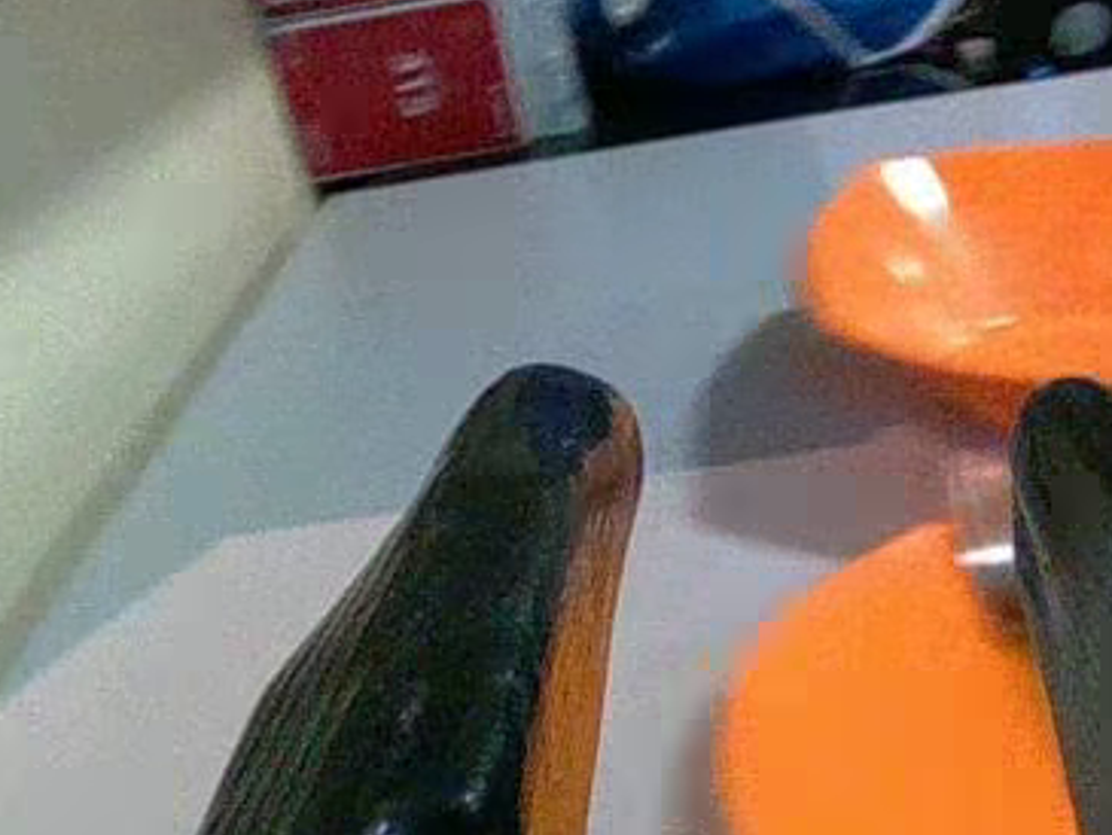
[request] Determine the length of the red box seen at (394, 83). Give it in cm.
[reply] 14.3 centimetres
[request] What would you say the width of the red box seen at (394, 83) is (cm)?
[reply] 10.1 centimetres
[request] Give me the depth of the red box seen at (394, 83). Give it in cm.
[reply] 80.7 centimetres
